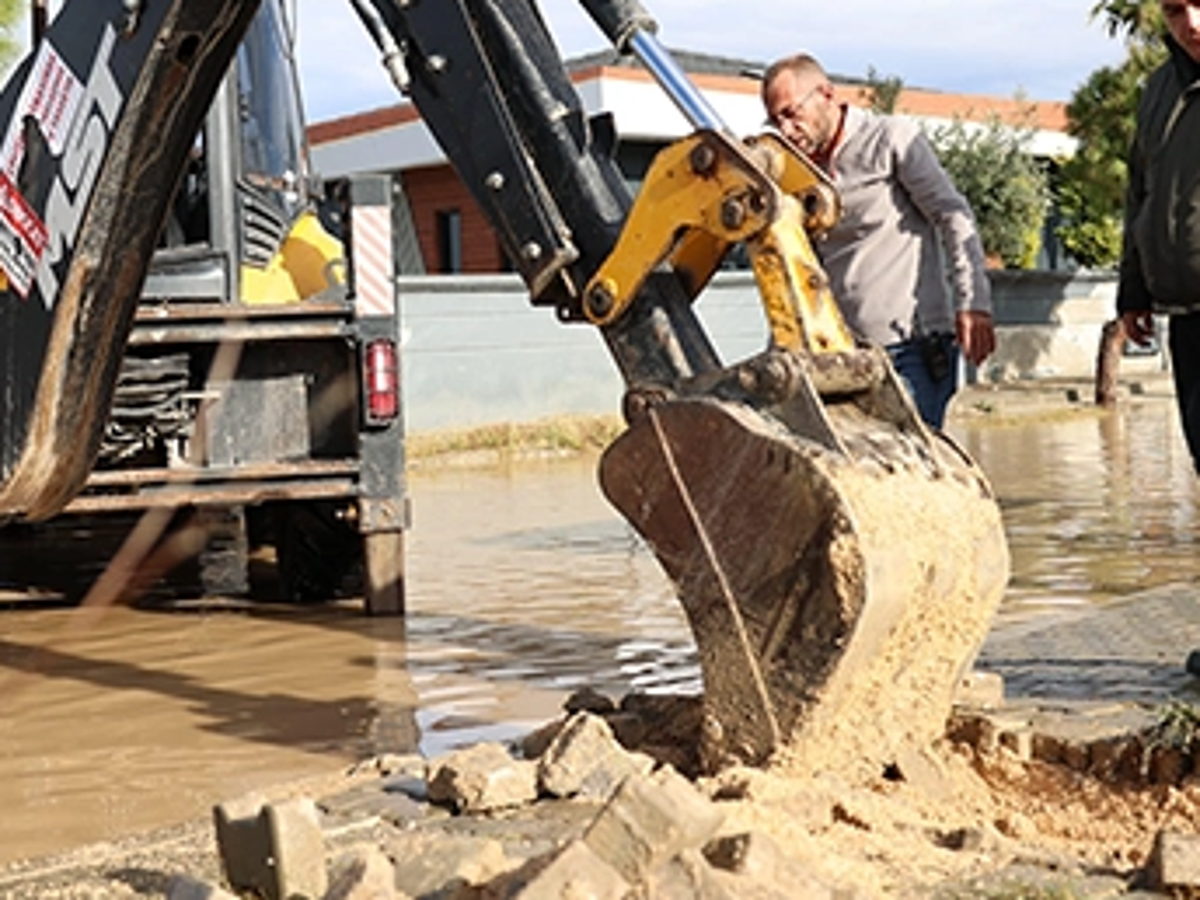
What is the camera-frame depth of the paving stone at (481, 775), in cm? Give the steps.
Edge pixels: (425, 779), (537, 779)
Actual size across the view ≈ 23.7 cm
Size in the image = 537 - 425 = 112 px
Focal length ≈ 2120 px
Distance = focal length × actual size / size in the image = 2120 × 23.7 / 112 = 448.6 cm
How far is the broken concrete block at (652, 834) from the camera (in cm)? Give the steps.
Edge pixels: (691, 782), (614, 870)
Actual size across the view ≈ 16.5 cm
Size in the image = √((691 - 614)² + (870 - 782)²) = 117 px
Distance = focal length × actual size / size in the image = 2120 × 16.5 / 117 = 299.0 cm
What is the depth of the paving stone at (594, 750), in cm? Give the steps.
Edge pixels: (533, 759), (654, 759)
Actual size across the view ≈ 26.2 cm
Size in the image = 654 - 533 = 121 px
Distance = focal length × actual size / size in the image = 2120 × 26.2 / 121 = 459.0 cm
